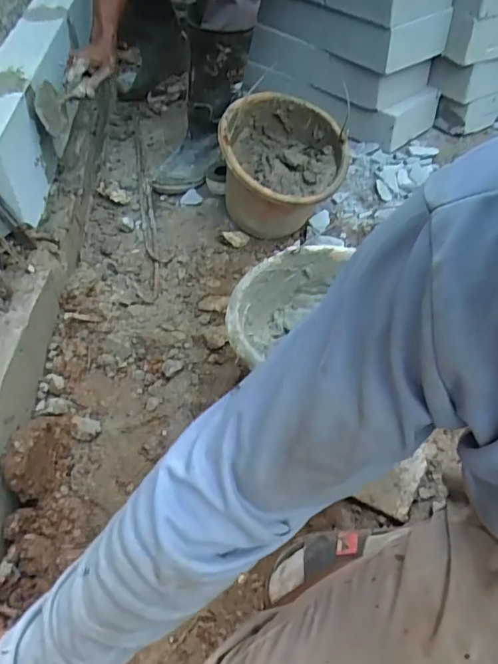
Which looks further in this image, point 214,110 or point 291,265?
point 214,110

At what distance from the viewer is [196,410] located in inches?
33.26

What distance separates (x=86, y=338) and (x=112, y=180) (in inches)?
18.61

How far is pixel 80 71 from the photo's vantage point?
3.393ft

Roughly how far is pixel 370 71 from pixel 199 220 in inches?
23.01

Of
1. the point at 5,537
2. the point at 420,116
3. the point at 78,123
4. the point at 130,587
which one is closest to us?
the point at 130,587

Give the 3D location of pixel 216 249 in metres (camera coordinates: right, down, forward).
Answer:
(-0.070, -0.174, 1.108)

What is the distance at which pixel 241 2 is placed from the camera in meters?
1.06

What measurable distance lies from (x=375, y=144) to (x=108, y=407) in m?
0.95

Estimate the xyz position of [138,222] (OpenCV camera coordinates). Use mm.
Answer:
(-243, -241, 1150)

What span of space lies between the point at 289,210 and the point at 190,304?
26.9cm

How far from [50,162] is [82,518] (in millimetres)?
680

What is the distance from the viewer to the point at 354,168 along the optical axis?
50.10 inches

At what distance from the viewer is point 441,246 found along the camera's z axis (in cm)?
20.6

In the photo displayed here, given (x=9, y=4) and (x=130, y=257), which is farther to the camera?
(x=9, y=4)

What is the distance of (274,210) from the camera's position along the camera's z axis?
3.406ft

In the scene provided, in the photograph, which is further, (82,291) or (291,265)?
(82,291)

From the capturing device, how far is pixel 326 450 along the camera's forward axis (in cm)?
28.0

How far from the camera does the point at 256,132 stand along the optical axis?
1154mm

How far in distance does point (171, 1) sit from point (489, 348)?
1692mm

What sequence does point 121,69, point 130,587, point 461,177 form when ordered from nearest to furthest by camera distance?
point 461,177
point 130,587
point 121,69

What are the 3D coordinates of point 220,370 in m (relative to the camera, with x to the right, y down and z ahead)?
(-0.049, 0.066, 0.882)

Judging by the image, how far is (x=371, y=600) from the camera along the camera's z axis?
36.3cm
